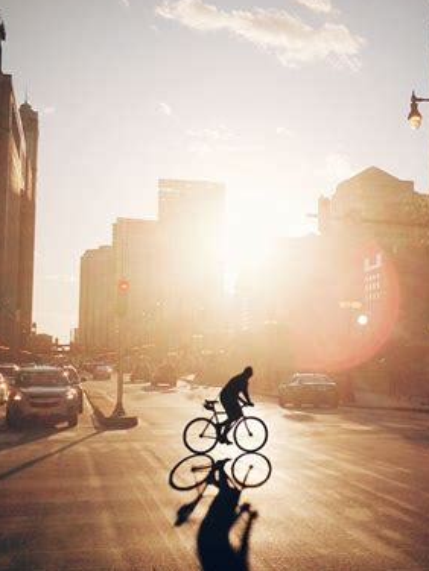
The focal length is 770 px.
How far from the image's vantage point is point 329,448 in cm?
1666

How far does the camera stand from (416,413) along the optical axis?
3127 centimetres

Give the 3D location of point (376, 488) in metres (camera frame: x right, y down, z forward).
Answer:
(2.38, 2.99, 11.21)

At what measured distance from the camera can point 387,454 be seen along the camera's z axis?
15.5 metres

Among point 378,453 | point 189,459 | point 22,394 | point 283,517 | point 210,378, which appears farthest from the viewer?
point 210,378

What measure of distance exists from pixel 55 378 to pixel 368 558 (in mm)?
18023

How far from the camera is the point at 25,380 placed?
23.6 meters

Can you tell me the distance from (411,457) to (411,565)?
838cm

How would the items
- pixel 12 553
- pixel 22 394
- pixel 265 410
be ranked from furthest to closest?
pixel 265 410 → pixel 22 394 → pixel 12 553

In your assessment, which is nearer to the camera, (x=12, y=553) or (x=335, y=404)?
(x=12, y=553)

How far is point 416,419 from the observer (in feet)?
88.0

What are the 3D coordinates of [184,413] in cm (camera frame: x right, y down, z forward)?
(-110, 484, 2897)

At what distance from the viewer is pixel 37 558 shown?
7.43m

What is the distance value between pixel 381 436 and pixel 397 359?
57.5 meters

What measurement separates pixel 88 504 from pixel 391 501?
400cm

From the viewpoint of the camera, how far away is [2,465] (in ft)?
45.7

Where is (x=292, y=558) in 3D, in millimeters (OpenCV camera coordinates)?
(751, 2615, 7328)

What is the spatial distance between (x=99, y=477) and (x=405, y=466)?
537cm

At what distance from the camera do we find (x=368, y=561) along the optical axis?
7.15 m

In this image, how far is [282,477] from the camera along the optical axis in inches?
494

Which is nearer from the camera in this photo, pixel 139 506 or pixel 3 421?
pixel 139 506

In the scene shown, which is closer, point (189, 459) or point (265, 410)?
point (189, 459)

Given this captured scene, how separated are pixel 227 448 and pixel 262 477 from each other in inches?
188
